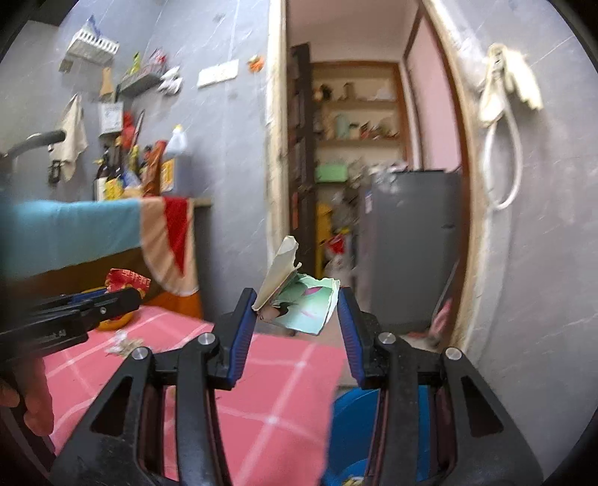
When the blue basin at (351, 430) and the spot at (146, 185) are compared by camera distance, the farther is the spot at (146, 185).
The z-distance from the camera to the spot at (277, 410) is 0.193 m.
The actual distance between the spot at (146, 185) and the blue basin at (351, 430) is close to 0.865 m.
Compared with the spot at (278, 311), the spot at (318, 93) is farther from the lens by 1.675 m.
